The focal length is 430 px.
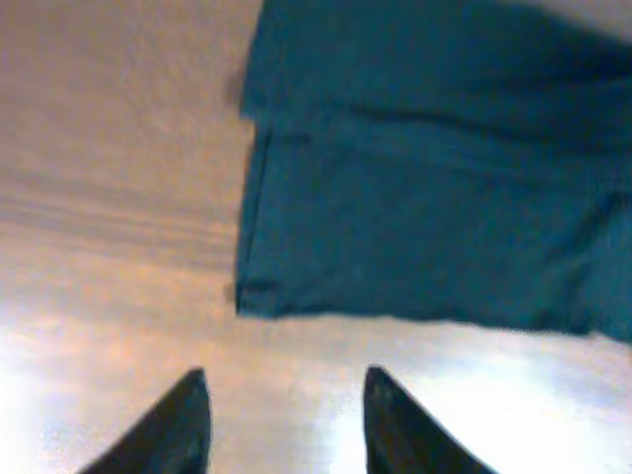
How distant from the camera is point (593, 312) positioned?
1.191ft

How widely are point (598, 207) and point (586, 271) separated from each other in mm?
53

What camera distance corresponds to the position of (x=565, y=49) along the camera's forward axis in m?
0.345

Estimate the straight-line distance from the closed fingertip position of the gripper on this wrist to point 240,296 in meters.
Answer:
0.214

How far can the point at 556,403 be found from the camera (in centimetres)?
36.1

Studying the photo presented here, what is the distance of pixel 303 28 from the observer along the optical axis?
30.3 centimetres

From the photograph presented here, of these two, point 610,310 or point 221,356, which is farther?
point 610,310

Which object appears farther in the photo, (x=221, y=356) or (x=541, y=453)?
(x=541, y=453)

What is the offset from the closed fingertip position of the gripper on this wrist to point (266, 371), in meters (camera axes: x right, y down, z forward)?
(-0.029, 0.065, 0.215)

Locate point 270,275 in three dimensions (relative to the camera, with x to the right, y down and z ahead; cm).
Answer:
(-3.3, 2.8, 30.7)

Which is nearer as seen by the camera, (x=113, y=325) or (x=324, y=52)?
(x=113, y=325)

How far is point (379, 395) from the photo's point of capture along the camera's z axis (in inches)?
3.12

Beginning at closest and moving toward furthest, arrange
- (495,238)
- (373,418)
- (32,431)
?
(373,418), (32,431), (495,238)

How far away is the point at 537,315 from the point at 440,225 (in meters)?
0.112

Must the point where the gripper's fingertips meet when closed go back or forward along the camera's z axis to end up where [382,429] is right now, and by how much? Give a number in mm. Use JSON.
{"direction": "back", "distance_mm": 18}

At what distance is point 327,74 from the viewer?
308 millimetres

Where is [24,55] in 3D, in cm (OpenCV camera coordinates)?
(-19.1, -11.9, 26.6)

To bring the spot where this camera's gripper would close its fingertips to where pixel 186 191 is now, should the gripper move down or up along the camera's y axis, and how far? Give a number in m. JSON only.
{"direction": "up", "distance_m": 0.065}

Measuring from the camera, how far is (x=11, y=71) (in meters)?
0.265

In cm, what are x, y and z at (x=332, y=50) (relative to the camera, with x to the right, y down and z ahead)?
(1.1, -13.4, 30.9)

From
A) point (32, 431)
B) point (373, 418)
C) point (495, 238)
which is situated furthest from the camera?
point (495, 238)

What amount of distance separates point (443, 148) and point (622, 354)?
236mm

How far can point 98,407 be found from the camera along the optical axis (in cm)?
28.6

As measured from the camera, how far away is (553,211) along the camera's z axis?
35.0cm

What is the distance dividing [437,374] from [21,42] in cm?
37.7

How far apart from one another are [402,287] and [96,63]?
0.876 feet

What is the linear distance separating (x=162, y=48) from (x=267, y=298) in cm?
18.8
